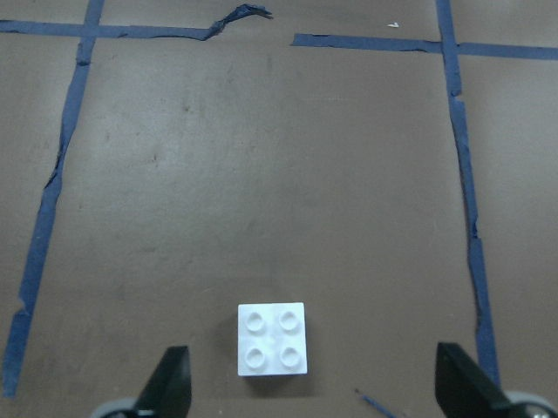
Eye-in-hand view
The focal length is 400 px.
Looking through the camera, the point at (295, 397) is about 197 millimetres away.
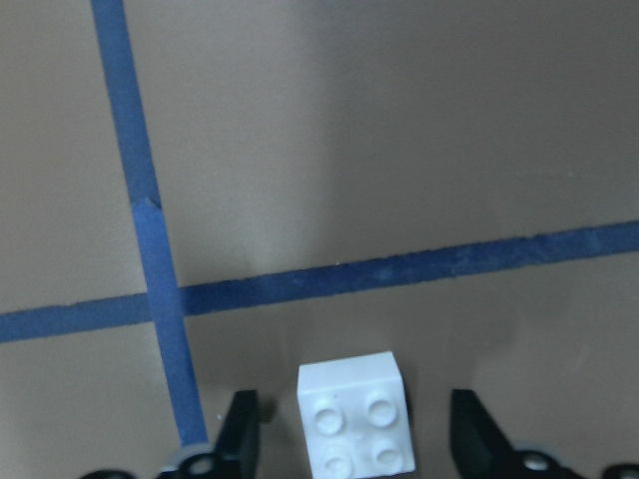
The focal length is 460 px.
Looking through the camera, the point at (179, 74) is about 149 millimetres away.
